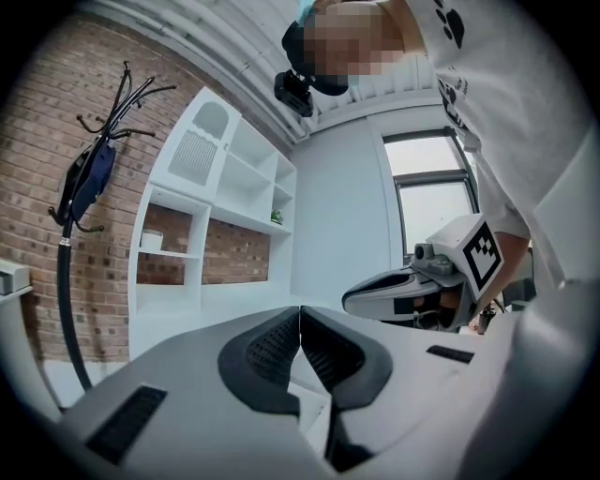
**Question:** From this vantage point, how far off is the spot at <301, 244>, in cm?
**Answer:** It's 146.3 centimetres away.

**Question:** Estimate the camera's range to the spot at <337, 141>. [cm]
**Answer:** 141.6 centimetres, roughly.

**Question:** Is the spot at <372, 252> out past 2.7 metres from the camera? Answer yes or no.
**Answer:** No

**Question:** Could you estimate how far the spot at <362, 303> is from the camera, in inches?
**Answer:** It's 5.0 inches away.

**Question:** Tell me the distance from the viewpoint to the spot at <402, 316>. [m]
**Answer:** Its depth is about 0.101 metres.

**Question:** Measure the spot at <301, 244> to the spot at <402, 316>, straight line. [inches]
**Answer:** I get 53.7 inches.

